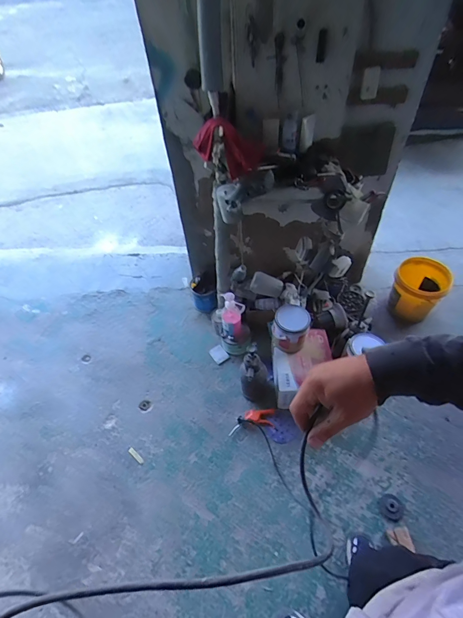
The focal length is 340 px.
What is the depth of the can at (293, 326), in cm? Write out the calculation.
Edges: (290, 304), (290, 353)
Real size ≈ 21.5 cm
Size in the image = 353 - 304 = 49 px
Distance = focal length · real size / size in the image = 340 · 21.5 / 49 = 149.2 cm
